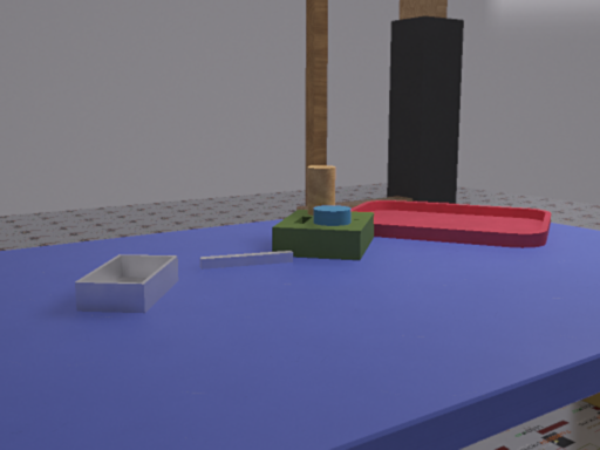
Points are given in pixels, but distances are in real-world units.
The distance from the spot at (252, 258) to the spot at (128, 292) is 19 centimeters.
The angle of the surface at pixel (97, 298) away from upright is 0°.
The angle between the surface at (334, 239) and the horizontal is 90°.
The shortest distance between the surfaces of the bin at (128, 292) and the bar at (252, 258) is 5 centimeters.
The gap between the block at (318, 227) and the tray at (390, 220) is 1 centimeter.
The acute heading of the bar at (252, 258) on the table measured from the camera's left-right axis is 18°.
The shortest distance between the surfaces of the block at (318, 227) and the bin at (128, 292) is 14 centimeters.
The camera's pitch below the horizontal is 10°.
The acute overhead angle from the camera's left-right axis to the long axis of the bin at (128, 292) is 85°.
